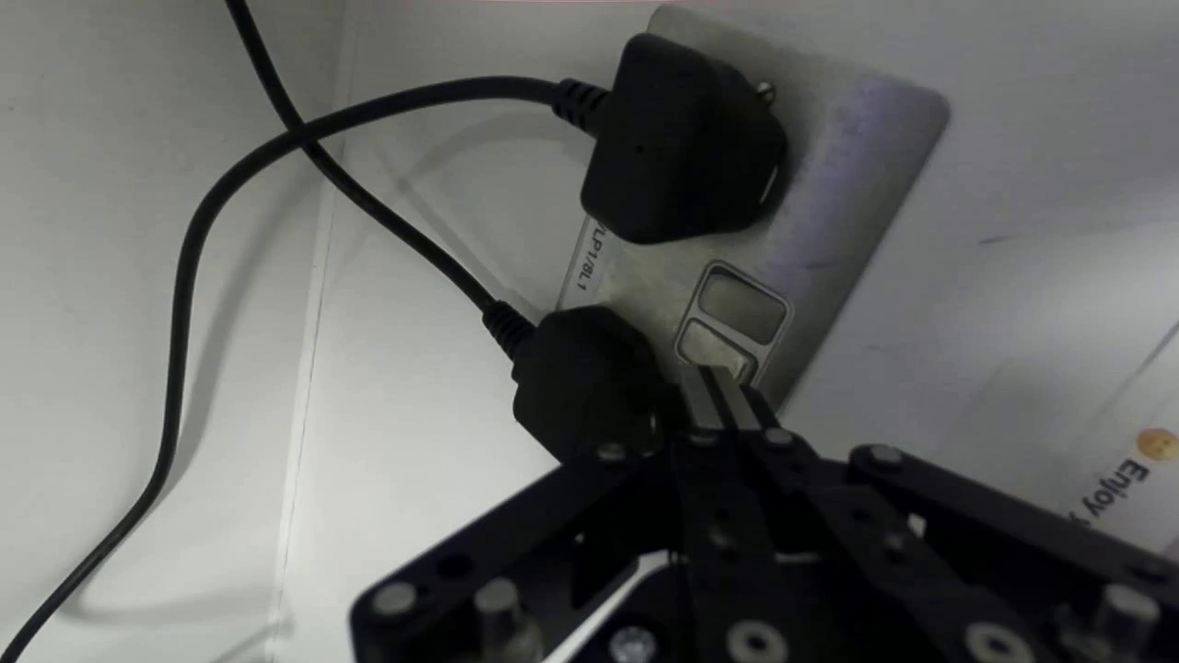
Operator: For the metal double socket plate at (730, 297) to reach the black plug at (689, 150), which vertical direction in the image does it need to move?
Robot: Up.
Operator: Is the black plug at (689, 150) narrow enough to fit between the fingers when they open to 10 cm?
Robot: Yes.
